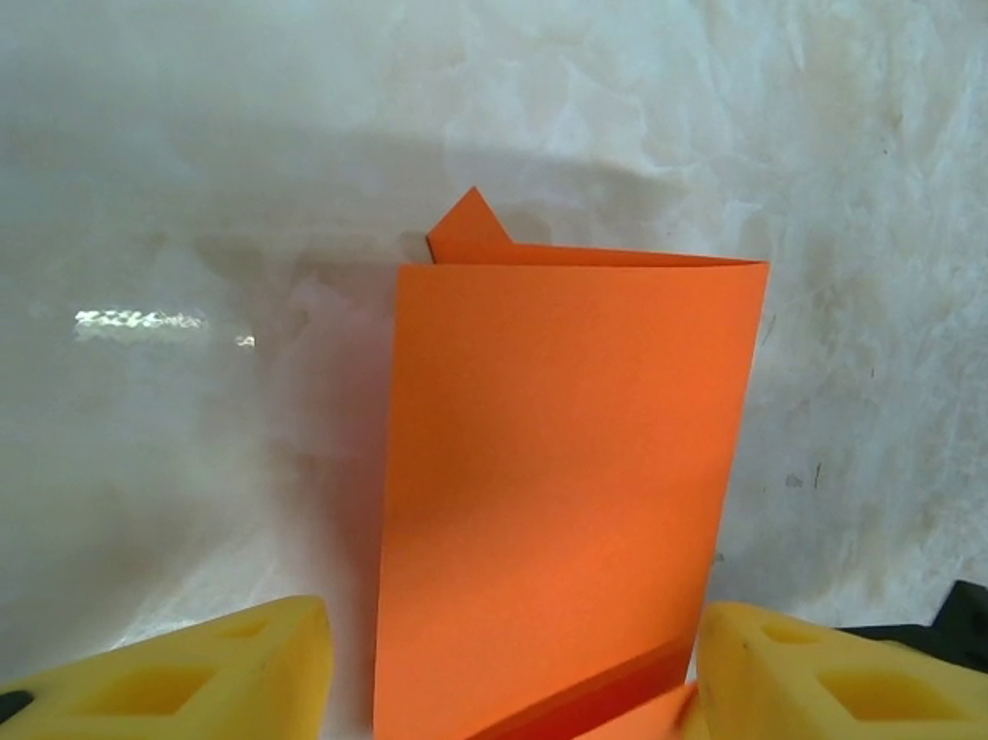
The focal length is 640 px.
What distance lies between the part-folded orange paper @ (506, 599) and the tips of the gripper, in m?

0.023

